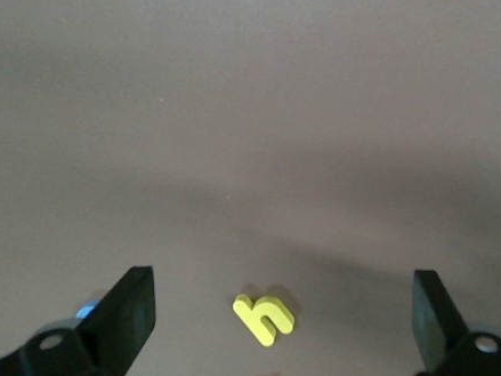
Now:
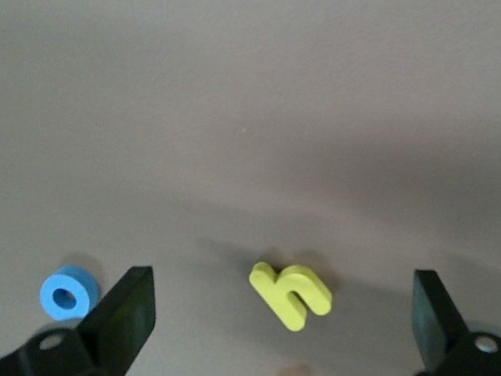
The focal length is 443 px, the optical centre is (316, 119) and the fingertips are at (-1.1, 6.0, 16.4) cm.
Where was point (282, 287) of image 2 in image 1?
[257, 312]
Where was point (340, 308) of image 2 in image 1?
[302, 328]
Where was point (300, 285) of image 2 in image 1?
[270, 311]
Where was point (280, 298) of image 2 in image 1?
[255, 321]
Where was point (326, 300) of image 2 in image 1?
[290, 322]
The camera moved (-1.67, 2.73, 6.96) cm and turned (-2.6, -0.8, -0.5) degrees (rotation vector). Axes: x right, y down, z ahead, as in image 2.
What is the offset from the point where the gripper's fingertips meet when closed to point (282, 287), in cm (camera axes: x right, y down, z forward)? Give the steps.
Same point in image 1: (257, 312)
Lens distortion: small
Corrected for the turn = (257, 312) rotated by (2.6, 0.8, 0.5) degrees = (263, 288)
Shift in x = 263 - 282 = -19 px
Pixels from centre = 263 - 316 = -53 px
Depth = (focal length · move right - pixels from centre · move ahead) / shift = (443 · (-1.67) - (-53) · 6.96) / (-19) = (-739.81 - (-368.88)) / (-19) = -370.93 / (-19) = 19.5 cm
Right of the camera = (x - centre x) · depth / focal length = (282 - 316) · 19.5 / 443 = -1.5 cm
Down from the camera = (y - centre y) · depth / focal length = (287 - 119) · 19.5 / 443 = 7.4 cm
From the fingertips = (right, down, depth) - fingertips = (-1.5, 7.4, 19.5) - (-1.1, 6.0, 16.4) = (-0.4, 1.4, 3.1) cm
Between the fingers? no
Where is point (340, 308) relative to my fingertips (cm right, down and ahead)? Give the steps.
Same point in image 1: (302, 328)
Lens distortion: small
Corrected for the turn = (302, 328) rotated by (2.6, 0.8, 0.5) degrees = (307, 304)
Shift in x = 307 - 340 = -33 px
Pixels from centre = 307 - 316 = -9 px
Depth = (focal length · move right - pixels from centre · move ahead) / shift = (443 · (-1.67) - (-9) · 6.96) / (-33) = (-739.81 - (-62.64)) / (-33) = -677.17 / (-33) = 20.5 cm
Right of the camera = (x - centre x) · depth / focal length = (340 - 316) · 20.5 / 443 = 1.1 cm
Down from the camera = (y - centre y) · depth / focal length = (308 - 119) · 20.5 / 443 = 8.7 cm
From the fingertips = (right, down, depth) - fingertips = (1.1, 8.7, 20.5) - (-1.1, 6.0, 16.4) = (2.2, 2.7, 4.1) cm
Between the fingers? no
